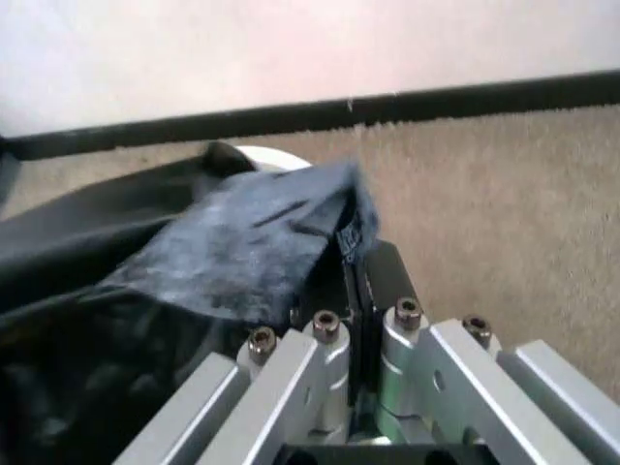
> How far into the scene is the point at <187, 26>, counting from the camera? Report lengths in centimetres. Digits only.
47.8
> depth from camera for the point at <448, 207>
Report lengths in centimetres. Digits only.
51.3
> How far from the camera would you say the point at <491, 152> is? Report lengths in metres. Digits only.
0.527
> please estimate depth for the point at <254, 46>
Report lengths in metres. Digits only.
0.494
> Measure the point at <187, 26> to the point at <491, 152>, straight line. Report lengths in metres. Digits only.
0.514
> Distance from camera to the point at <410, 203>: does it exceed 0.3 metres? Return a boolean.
True
